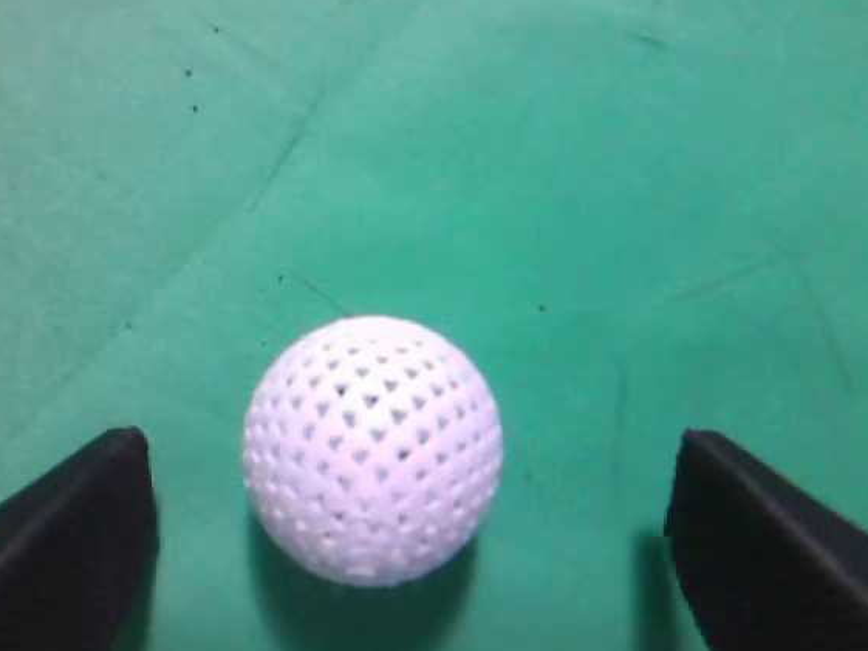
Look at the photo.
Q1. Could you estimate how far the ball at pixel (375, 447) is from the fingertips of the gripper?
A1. 24 mm

